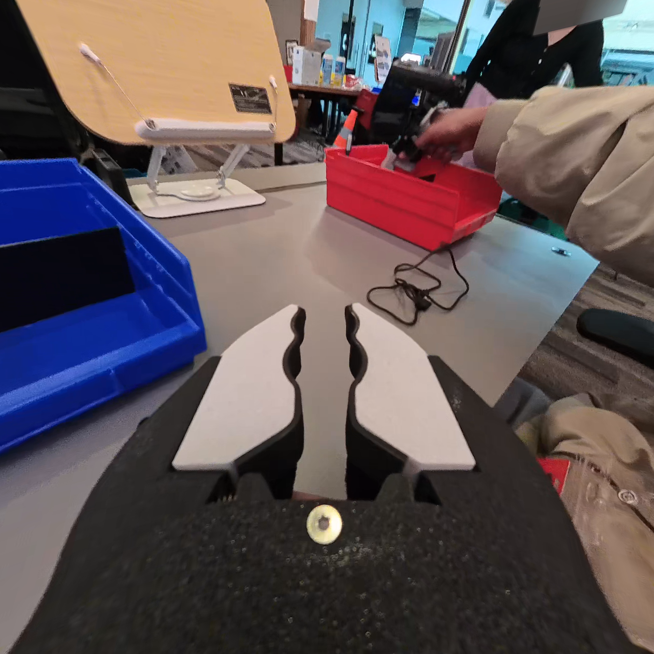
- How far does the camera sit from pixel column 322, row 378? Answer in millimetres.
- 259 mm.
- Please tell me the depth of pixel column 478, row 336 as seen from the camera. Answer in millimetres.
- 332 mm.
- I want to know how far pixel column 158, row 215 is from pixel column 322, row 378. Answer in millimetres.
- 410 mm.
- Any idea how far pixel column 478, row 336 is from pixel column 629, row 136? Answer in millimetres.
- 254 mm.
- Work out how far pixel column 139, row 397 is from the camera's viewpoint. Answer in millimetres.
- 225 mm.
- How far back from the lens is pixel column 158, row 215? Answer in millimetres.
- 463 mm.
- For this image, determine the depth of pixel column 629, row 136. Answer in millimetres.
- 293 mm.
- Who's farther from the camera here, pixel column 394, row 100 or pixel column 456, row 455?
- Pixel column 394, row 100.
